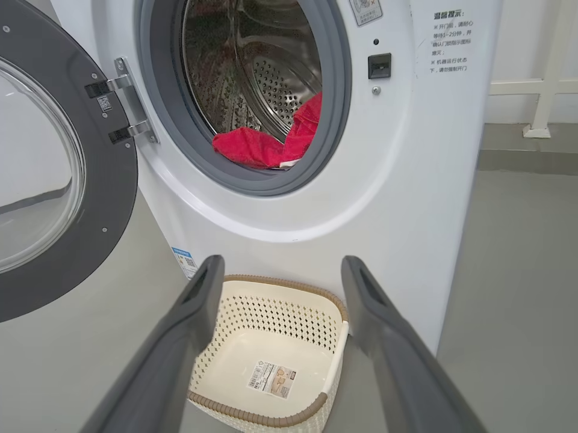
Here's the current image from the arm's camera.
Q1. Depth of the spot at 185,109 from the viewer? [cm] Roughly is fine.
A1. Somewhere near 50 cm.

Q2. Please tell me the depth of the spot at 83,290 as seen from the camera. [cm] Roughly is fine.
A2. Estimated at 81 cm.

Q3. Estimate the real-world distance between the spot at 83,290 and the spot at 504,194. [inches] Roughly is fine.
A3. About 47 in, straight-line.

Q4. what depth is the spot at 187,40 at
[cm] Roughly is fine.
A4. It's about 47 cm away.

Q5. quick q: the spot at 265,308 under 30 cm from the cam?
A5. No.

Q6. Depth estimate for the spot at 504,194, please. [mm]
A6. 826 mm.

